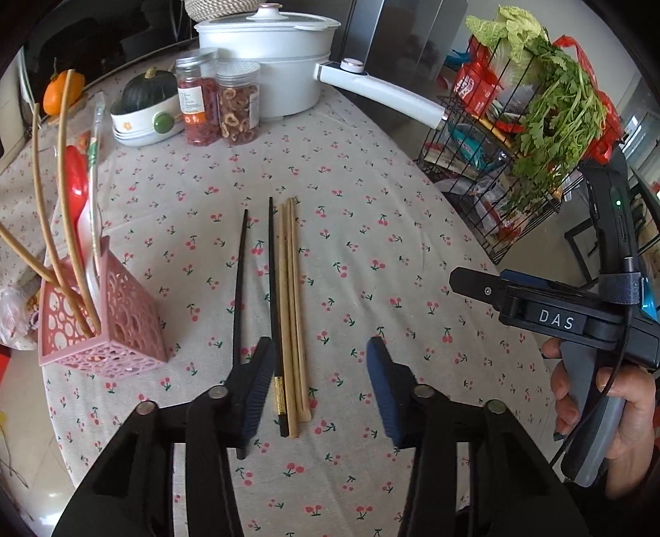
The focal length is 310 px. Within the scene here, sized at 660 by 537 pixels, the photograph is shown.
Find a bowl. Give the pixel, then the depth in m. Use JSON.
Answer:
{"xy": [142, 122], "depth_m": 0.248}

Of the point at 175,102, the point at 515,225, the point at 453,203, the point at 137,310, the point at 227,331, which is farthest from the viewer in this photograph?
the point at 453,203

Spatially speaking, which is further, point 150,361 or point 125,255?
point 125,255

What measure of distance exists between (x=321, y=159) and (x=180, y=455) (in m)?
0.386

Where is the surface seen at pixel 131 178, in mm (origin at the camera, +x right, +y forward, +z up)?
(-276, 268, 146)

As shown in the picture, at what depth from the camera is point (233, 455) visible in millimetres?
165

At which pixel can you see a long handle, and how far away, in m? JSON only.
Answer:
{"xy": [384, 91], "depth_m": 0.290}

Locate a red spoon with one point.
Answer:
(76, 186)

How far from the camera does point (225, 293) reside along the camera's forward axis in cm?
22.9

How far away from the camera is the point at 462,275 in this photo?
15.5cm

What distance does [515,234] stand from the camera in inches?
15.05

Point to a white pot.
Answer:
[268, 62]

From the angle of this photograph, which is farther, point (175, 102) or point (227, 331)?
point (175, 102)

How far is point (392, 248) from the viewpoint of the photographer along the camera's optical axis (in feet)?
0.925

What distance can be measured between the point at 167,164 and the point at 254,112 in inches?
5.71

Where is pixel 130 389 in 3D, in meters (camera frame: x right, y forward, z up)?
(-0.178, 0.169, -0.102)

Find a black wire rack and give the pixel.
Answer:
(511, 156)

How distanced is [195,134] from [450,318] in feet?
1.360

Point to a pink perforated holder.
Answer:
[103, 322]

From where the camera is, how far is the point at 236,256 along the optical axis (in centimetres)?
25.0

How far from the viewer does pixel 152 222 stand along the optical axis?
0.809ft

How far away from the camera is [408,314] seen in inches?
9.76

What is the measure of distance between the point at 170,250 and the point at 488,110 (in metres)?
0.520
